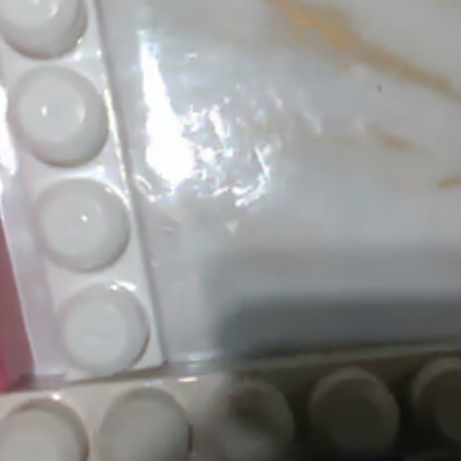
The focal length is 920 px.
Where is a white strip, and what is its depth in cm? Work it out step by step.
Pixel: (66, 164)
Edge pixels: (18, 172), (121, 151)
Apparent size = sqrt((121 - 18)^2 + (172 - 151)^2) = 105 px
Actual size: about 3.2 cm
Distance = focal length * actual size / apparent size = 920 * 3.2 / 105 = 28.0 cm
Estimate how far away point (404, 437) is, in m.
0.289
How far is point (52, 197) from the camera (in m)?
0.265
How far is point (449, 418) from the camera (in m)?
0.280
